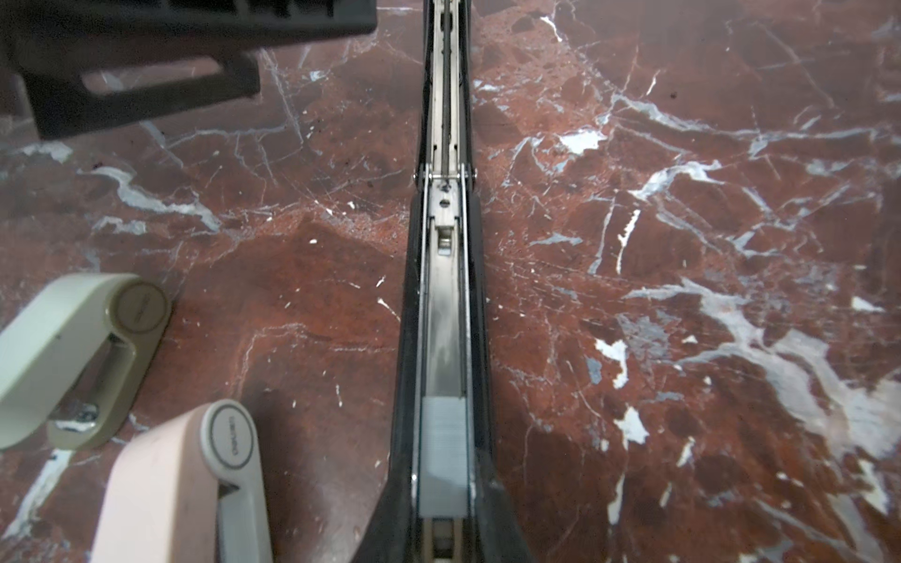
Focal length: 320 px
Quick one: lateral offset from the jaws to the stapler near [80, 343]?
Roughly 5.2 in left for the stapler near [80, 343].

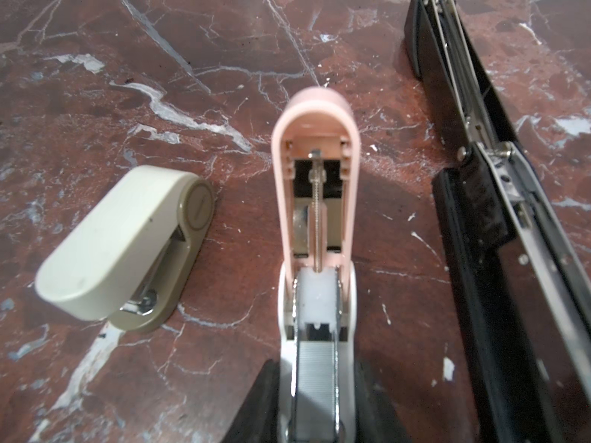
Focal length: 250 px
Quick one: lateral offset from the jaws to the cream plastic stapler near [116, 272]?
Roughly 2.5 in left for the cream plastic stapler near [116, 272].

